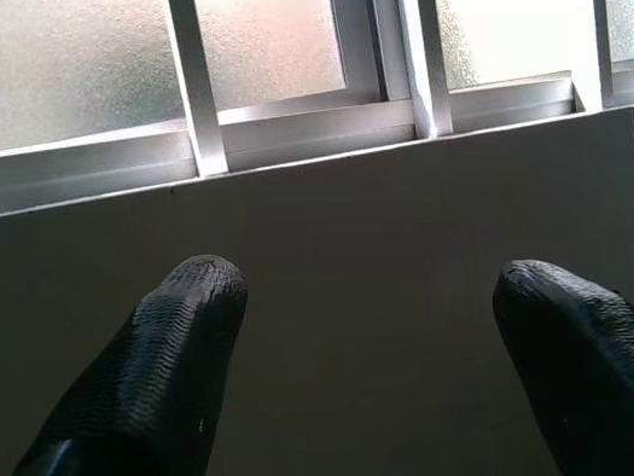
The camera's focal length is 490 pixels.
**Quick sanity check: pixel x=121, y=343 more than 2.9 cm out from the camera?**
yes

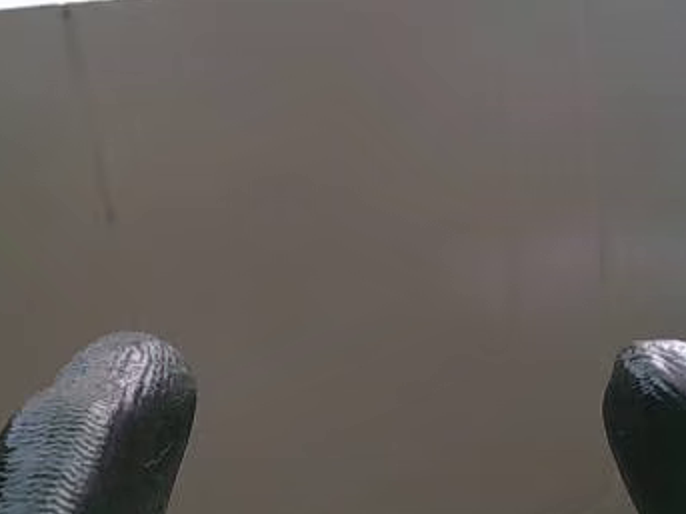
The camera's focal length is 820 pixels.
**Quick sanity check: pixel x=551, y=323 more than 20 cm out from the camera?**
yes

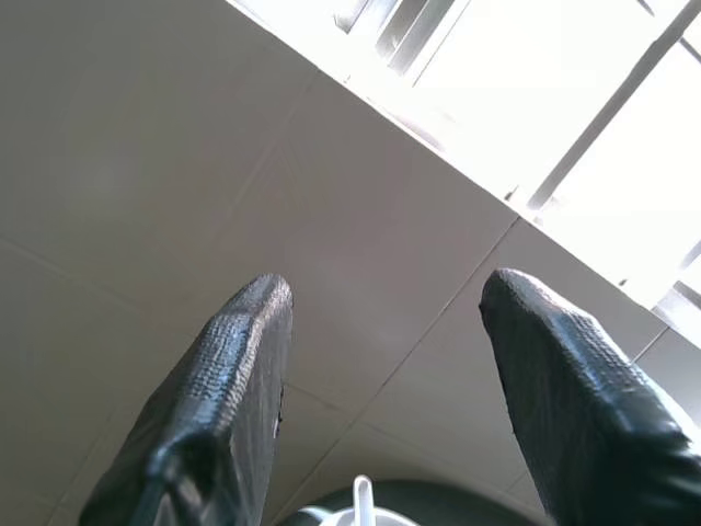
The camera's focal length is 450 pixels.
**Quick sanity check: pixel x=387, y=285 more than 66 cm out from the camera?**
no

